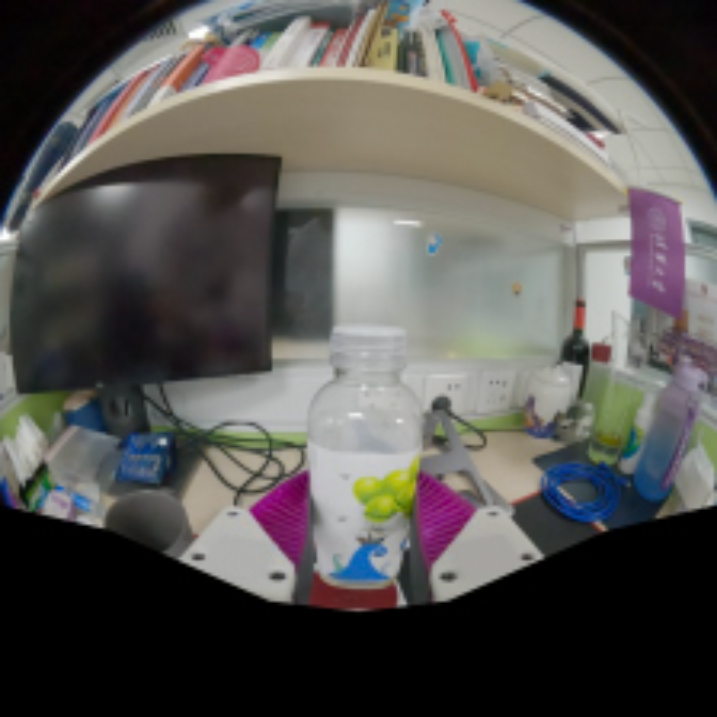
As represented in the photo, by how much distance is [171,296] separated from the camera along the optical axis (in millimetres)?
296

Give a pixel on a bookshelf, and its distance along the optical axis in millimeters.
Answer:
[353,123], 234 millimeters

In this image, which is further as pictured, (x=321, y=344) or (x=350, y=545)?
(x=321, y=344)

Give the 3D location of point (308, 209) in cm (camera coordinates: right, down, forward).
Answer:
(-8.4, -24.0, 40.7)

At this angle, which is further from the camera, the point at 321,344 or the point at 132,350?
the point at 321,344

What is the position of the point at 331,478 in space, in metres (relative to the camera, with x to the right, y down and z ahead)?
(-0.012, 0.050, 0.106)

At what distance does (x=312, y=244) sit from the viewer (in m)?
0.423

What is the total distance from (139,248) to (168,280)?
0.068 m

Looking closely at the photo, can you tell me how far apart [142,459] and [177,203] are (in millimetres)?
361

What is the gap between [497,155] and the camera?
266 mm

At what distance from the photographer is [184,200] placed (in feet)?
0.881

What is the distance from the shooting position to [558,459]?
37.3 centimetres

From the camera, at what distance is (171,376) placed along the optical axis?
317mm

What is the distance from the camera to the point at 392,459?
10.3 cm

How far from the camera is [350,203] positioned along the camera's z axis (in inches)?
16.18

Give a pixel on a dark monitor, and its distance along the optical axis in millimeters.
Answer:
[142, 264], 264 millimeters

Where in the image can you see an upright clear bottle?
(366, 449)

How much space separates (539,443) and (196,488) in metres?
0.595

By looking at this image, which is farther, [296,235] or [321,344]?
[321,344]

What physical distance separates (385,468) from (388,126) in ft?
1.116
